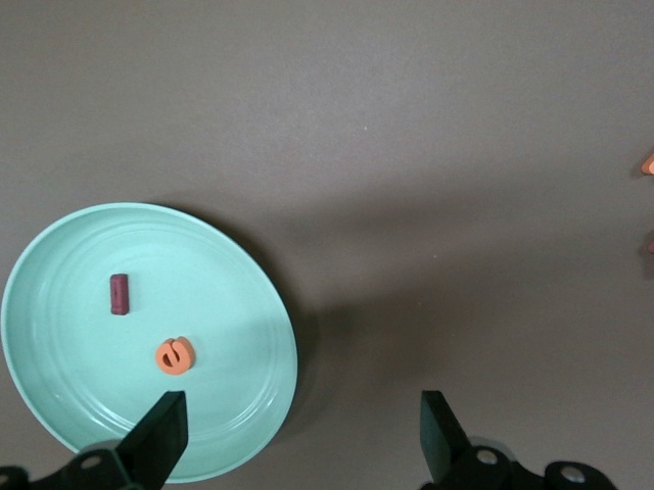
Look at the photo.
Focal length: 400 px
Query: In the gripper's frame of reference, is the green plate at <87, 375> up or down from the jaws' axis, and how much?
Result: It's 3.8 centimetres down.
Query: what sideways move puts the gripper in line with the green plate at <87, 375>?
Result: 16.3 centimetres left.
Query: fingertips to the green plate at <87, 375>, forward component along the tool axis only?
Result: 11.3 centimetres from the fingertips.
